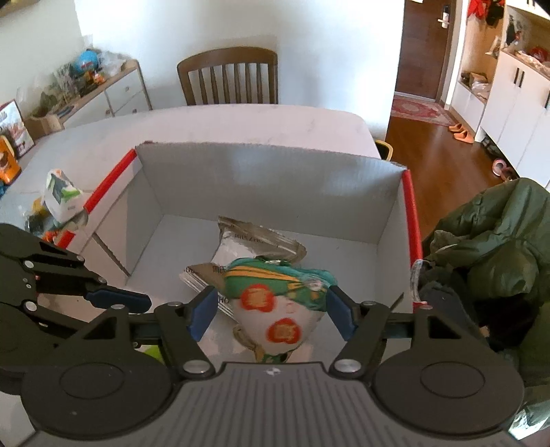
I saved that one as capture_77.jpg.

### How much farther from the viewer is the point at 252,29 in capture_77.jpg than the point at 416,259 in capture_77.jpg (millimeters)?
749 mm

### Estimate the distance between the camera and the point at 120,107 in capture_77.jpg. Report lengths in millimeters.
976 mm

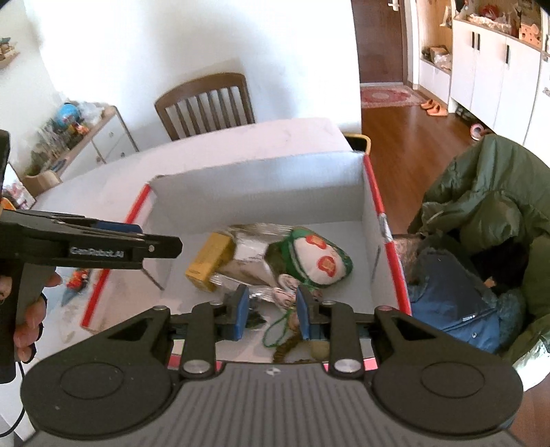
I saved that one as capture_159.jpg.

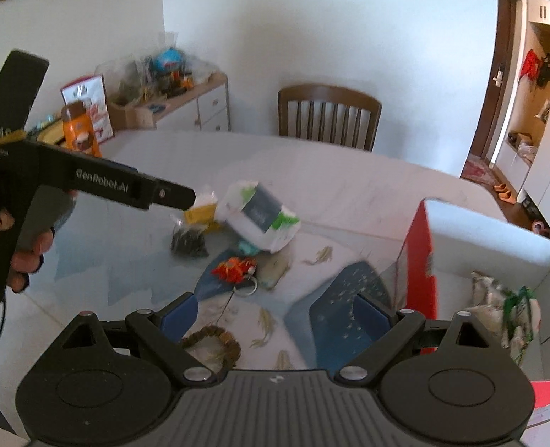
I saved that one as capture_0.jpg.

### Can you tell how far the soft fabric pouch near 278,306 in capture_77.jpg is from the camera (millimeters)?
133 mm

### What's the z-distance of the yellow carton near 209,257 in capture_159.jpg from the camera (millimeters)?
308 mm

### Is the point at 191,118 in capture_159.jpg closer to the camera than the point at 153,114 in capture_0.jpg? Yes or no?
no

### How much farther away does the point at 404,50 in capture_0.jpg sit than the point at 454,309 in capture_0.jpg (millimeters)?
612 mm

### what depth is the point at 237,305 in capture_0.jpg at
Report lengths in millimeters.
305 mm

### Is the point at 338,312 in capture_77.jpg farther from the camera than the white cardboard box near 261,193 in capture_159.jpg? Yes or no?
no

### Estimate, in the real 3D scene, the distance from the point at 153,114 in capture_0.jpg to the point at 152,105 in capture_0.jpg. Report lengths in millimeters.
191 mm

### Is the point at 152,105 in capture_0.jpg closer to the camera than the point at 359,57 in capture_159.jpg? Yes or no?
yes

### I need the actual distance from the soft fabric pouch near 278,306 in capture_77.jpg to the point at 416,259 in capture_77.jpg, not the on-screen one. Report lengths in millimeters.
92 mm

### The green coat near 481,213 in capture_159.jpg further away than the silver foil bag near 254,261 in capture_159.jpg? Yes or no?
yes

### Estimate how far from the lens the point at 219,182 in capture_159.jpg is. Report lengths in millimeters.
311 mm

